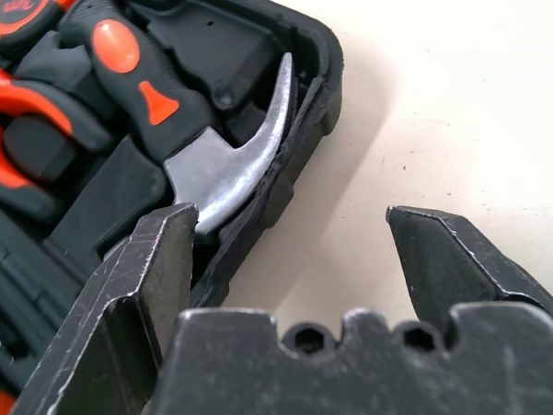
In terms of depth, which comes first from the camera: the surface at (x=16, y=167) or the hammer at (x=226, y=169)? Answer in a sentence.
Comparing the surface at (x=16, y=167) with the hammer at (x=226, y=169), the nearer to the camera is the hammer at (x=226, y=169).
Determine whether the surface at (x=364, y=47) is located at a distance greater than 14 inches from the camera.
No
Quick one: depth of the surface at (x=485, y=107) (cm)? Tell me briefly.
The surface at (x=485, y=107) is at a depth of 13.1 centimeters.
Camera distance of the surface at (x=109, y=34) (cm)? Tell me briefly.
The surface at (x=109, y=34) sits 15.9 centimeters from the camera.
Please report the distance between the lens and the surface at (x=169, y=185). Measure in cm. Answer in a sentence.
Measured from the camera, the surface at (x=169, y=185) is 13.6 centimeters away.
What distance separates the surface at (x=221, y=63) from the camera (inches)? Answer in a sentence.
The camera sees the surface at (x=221, y=63) at a depth of 5.8 inches.
